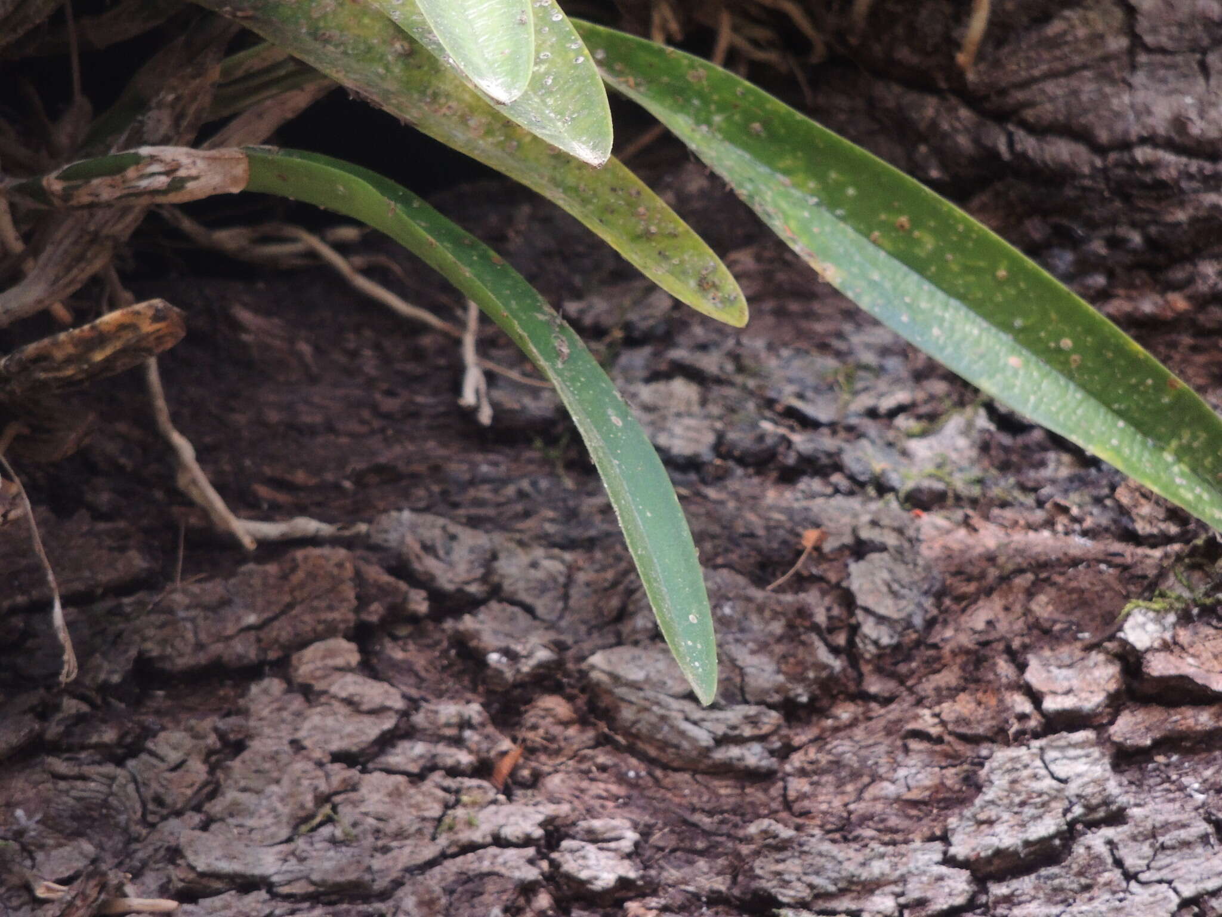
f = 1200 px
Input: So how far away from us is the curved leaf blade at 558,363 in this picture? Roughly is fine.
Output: 159mm
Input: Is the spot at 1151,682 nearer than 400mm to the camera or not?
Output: yes
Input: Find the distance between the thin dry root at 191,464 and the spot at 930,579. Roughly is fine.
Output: 114mm
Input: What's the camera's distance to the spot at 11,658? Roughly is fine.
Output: 165mm
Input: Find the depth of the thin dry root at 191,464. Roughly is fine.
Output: 185mm
